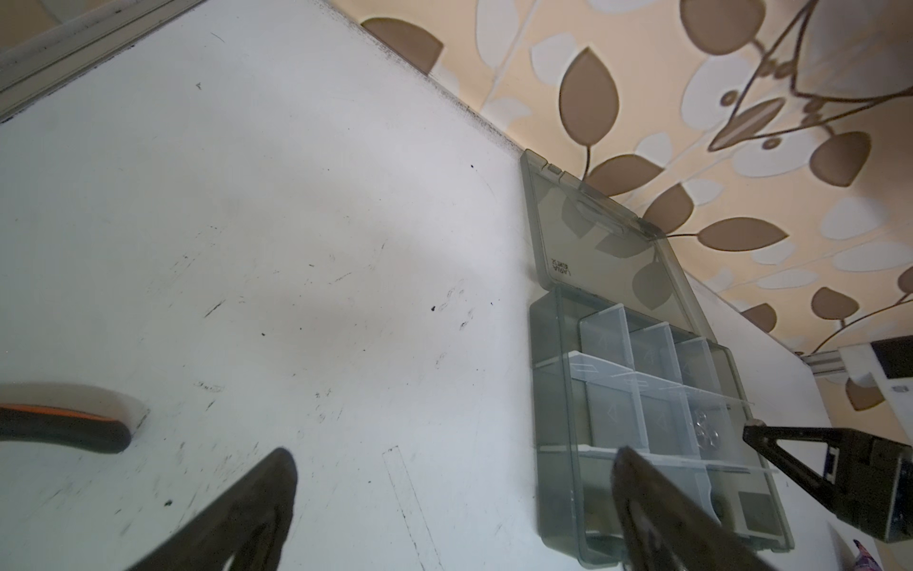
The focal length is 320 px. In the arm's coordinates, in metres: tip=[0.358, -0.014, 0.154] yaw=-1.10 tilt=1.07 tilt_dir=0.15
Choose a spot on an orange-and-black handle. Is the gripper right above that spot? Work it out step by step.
Orange-and-black handle: pixel (109, 435)
Going straight down, the gripper lands at: (343, 472)
Gap right in the picture: about -0.114 m
Gap up in the picture: about 0.013 m
Picture right, in the arm's axes = (cos(yaw), sin(yaw)) = (cos(-1.10), sin(-1.10)) = (0.454, -0.891)
Picture up, in the arm's axes = (-sin(yaw), cos(yaw)) = (0.891, 0.454)
Move = gap right * picture right + gap up * picture up = -0.114 * (0.454, -0.891) + 0.013 * (0.891, 0.454) = (-0.040, 0.107) m
New position = tip + move = (0.358, -0.014) + (-0.040, 0.107) = (0.318, 0.093) m
Length of the move = sqrt((-0.040)^2 + 0.107^2) = 0.114 m
Lined up (within 0.02 m)? 0.114 >= 0.02, so no
